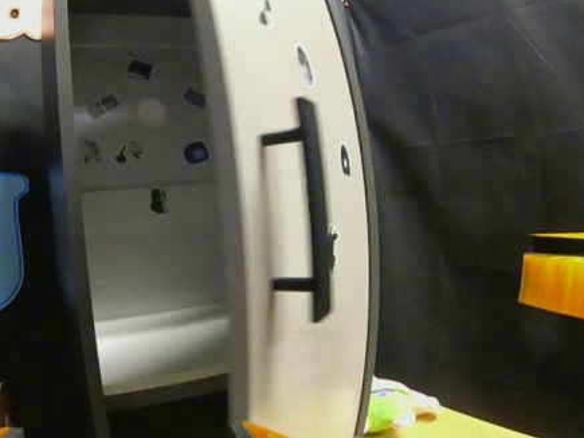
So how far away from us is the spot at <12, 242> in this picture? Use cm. 64.5
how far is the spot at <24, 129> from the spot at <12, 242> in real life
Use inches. 9.8
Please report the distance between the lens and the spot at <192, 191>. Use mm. 736
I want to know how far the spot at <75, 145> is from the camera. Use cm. 35.9
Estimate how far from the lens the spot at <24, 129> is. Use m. 0.672
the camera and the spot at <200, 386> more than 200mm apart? Yes.
